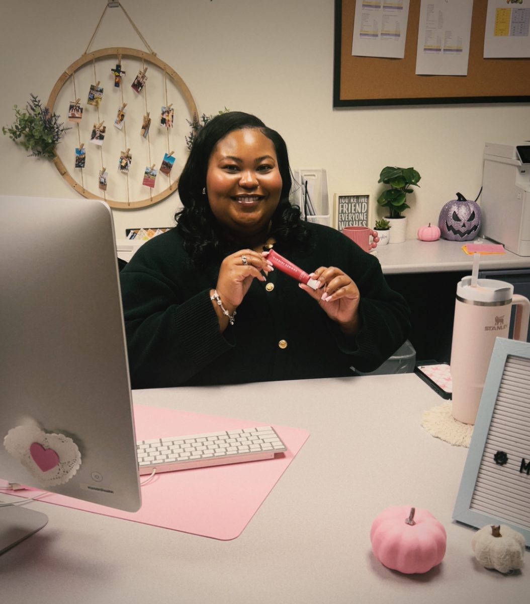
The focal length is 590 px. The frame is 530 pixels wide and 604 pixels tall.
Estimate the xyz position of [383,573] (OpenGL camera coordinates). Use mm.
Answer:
(153, -347, -763)

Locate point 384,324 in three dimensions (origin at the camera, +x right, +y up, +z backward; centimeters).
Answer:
(30, -6, -148)

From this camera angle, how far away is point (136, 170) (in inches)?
108

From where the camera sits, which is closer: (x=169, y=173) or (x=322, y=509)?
(x=322, y=509)

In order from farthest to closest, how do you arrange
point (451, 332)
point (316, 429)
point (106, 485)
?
point (451, 332) > point (316, 429) > point (106, 485)

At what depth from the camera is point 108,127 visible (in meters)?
2.68

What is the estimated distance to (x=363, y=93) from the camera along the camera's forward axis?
8.91 feet

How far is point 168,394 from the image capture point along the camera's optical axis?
130 centimetres

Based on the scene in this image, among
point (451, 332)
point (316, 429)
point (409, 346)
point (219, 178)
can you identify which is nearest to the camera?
point (316, 429)

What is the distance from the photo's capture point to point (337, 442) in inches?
42.4

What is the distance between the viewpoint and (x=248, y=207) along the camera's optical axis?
1.54 metres

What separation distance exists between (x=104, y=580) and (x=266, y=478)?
1.00 feet

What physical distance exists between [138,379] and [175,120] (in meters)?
1.61

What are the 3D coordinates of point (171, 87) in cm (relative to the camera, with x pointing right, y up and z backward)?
(-42, 95, -265)

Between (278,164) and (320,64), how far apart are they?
1.27 meters

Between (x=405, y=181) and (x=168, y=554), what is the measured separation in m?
2.28

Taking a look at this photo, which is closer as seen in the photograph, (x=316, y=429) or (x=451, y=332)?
(x=316, y=429)

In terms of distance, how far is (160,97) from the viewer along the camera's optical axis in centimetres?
265

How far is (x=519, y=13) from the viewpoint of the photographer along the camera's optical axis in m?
2.69

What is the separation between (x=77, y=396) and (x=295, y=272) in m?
0.67

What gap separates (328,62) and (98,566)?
2420 mm

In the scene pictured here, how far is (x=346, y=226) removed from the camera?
9.23 ft

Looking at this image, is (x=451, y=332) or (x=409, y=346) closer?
(x=409, y=346)
